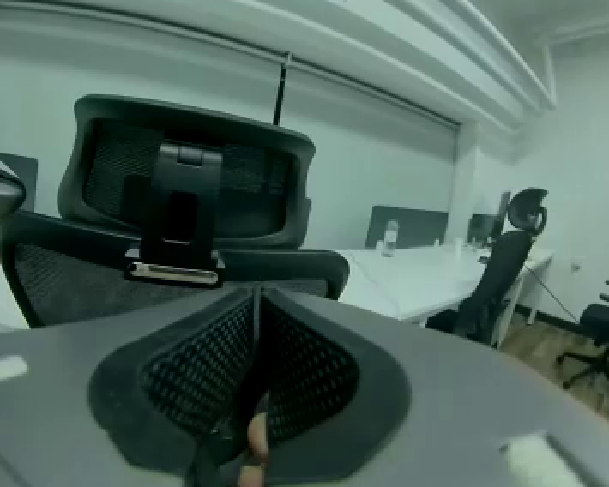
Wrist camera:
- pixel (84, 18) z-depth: 63.4 centimetres
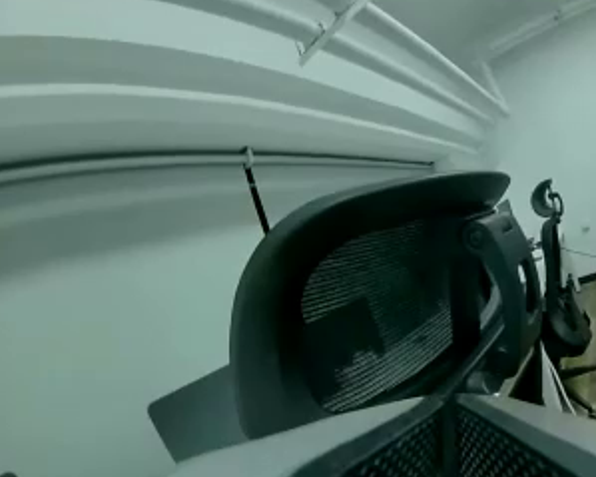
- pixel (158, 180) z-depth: 117.4 centimetres
